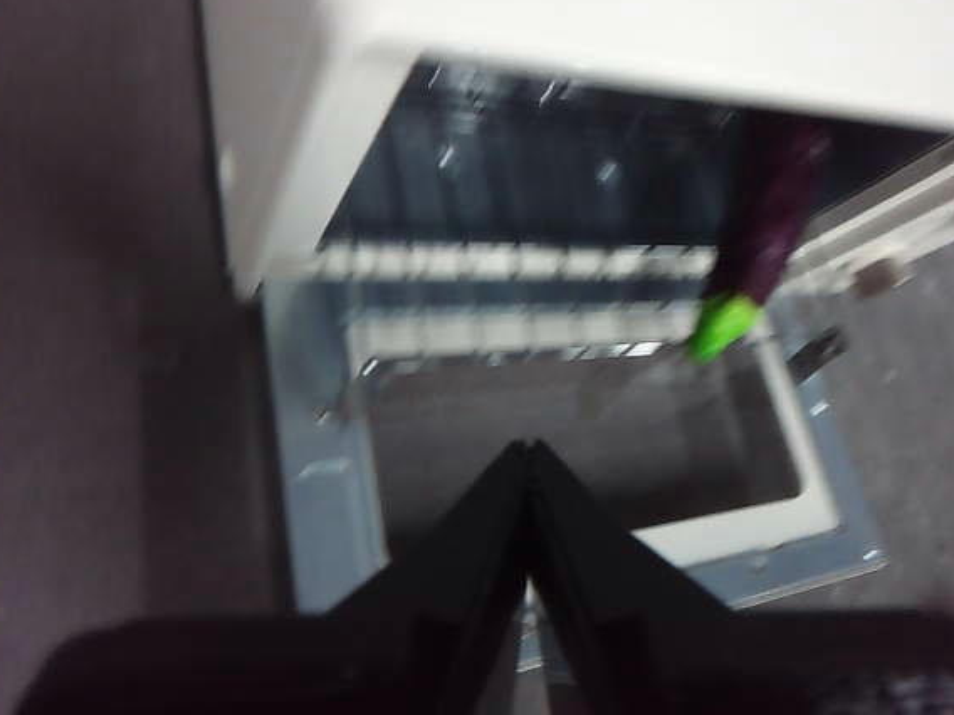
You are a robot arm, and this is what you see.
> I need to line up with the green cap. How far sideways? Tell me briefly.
8.4 centimeters right, more or less.
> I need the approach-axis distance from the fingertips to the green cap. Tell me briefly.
Roughly 19.8 centimeters ahead of the tips.
